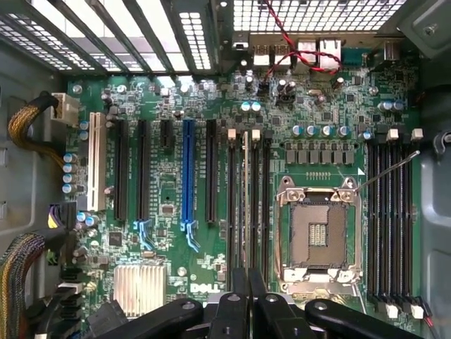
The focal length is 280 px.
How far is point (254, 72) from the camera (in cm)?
25.2
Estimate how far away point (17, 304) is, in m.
0.175
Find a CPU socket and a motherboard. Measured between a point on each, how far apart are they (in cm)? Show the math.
CPU socket: at (317, 264), depth: about 24.4 cm
Motherboard: at (196, 180), depth: about 25.2 cm
Offset in the image plane: about 13.1 cm
Depth offset = 25.2 - 24.4 = 0.8 cm
Distance = sqrt(offset in the image plane^2 + depth offset^2) = sqrt(13.1^2 + 0.8^2) = 13.1 cm
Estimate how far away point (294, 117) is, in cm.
25.0
